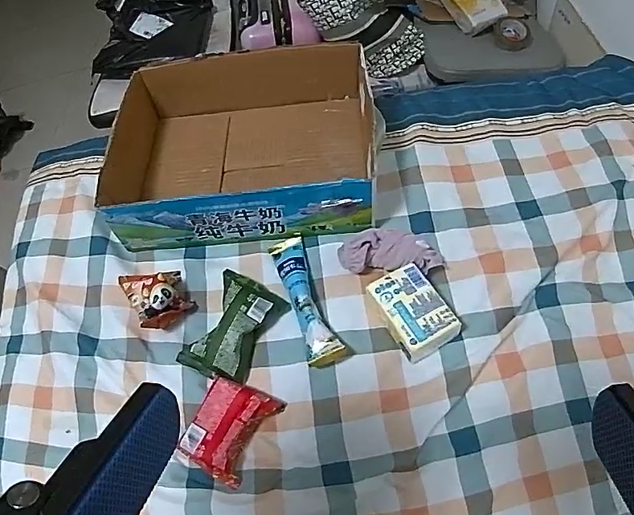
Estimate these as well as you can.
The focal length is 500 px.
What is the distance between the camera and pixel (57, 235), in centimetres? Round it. 67
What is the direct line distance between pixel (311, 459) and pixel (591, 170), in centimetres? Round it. 54
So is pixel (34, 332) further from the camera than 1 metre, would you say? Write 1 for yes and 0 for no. 0
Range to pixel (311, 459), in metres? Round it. 0.50
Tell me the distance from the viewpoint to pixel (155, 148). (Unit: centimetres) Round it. 74
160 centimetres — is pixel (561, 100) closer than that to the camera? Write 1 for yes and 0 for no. 1
